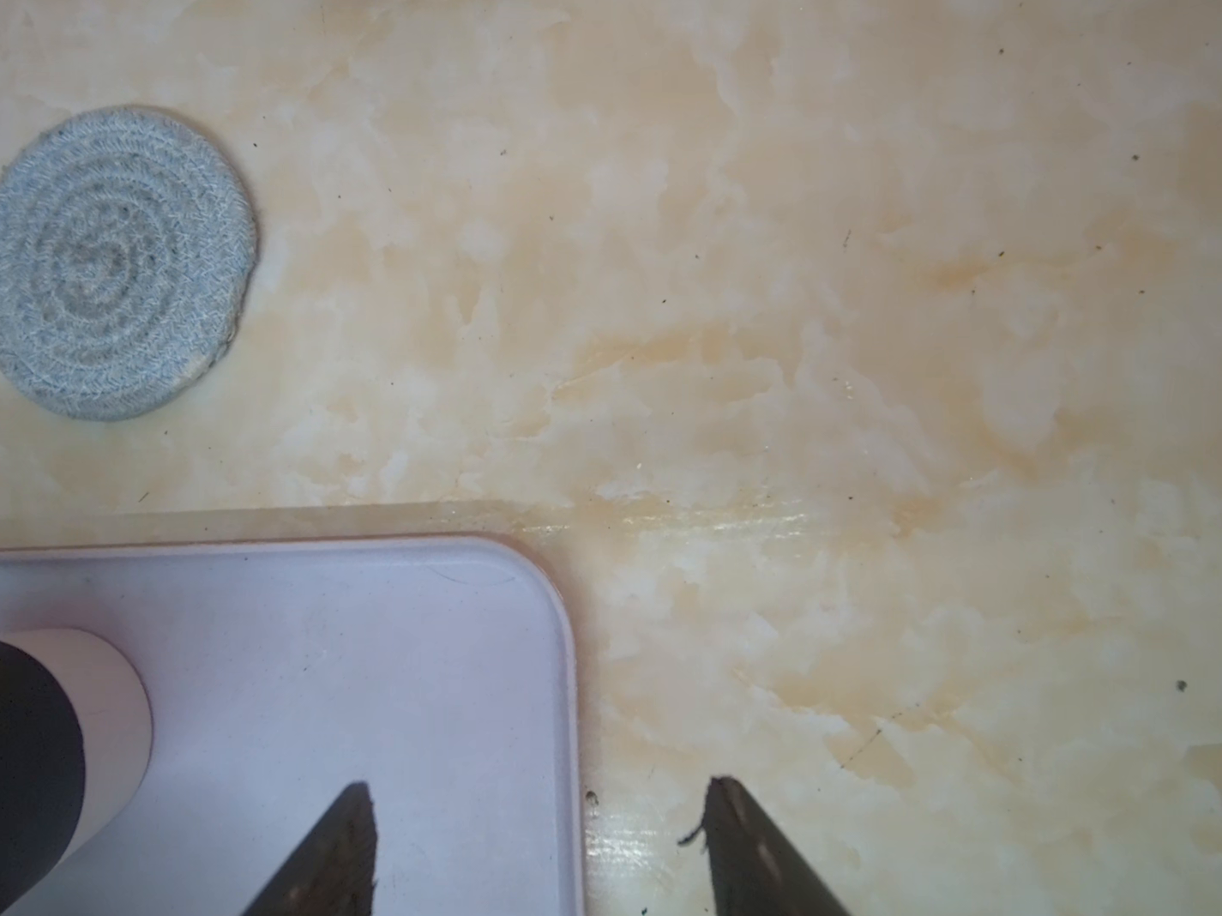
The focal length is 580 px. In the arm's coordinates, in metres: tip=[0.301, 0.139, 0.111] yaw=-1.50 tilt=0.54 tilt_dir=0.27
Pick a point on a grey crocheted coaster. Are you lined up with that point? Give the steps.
Grey crocheted coaster: pixel (116, 231)
Where the gripper would land: (563, 674)
Gap right in the image ~ -0.160 m
Gap up in the image ~ 0.142 m
Image right, in the arm's axes = (cos(yaw), sin(yaw)) = (cos(-1.50), sin(-1.50)) = (0.071, -0.997)
Image up, in the arm's axes = (-sin(yaw), cos(yaw)) = (0.997, 0.071)
Move = gap right * image right + gap up * image up = -0.160 * (0.071, -0.997) + 0.142 * (0.997, 0.071) = (0.130, 0.170) m
Target = tip + move = (0.301, 0.139) + (0.130, 0.170) = (0.431, 0.309) m
Length of the move = sqrt(0.130**2 + 0.170**2) = 0.214 m
Lined up (within 0.02 m)? 0.214 >= 0.02, so no
